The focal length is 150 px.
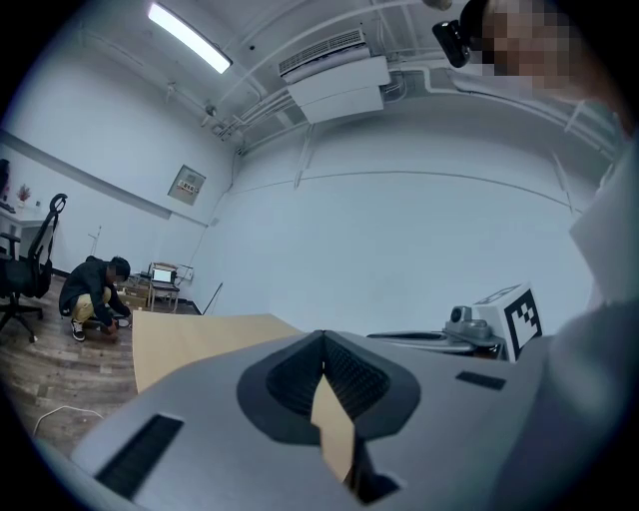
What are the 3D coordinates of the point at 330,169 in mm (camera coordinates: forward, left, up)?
(1364, -104, 867)

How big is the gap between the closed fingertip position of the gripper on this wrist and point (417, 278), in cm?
92.8

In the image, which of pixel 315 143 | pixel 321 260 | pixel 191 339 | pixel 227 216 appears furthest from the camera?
pixel 227 216

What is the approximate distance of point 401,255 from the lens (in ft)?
2.956

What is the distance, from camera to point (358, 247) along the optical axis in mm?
1051

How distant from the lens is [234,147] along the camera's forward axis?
2295 mm

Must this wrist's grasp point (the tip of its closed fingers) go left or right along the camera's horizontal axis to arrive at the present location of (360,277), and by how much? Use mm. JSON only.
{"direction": "right", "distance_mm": 267}

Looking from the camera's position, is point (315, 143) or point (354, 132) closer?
point (354, 132)

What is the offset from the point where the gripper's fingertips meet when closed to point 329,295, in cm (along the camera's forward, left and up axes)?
(95.2, -6.1, -23.4)

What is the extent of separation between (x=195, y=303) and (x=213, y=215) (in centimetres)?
160.8

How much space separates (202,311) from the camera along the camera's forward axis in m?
1.903

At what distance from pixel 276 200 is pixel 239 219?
711 millimetres

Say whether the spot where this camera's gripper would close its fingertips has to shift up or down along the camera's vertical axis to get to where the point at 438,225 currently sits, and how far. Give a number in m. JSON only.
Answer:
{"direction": "up", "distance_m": 0.259}

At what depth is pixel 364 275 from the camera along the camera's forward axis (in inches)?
38.71

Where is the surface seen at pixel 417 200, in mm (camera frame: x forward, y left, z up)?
(922, -691, 401)

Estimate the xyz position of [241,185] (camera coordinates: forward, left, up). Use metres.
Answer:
(2.218, 1.335, 1.202)

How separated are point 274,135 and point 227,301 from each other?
8.206ft

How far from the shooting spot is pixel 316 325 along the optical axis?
105.3 centimetres

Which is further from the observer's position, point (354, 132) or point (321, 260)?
point (354, 132)

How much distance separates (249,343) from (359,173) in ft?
4.889

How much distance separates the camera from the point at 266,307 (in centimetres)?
131.6

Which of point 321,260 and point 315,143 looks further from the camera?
point 315,143

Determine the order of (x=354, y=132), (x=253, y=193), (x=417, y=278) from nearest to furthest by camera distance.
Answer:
(x=417, y=278)
(x=354, y=132)
(x=253, y=193)

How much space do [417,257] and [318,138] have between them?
6.101 ft

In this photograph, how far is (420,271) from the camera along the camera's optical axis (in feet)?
2.700

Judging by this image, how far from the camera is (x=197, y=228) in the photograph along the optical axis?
84.78 inches

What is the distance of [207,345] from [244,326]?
0.326 meters
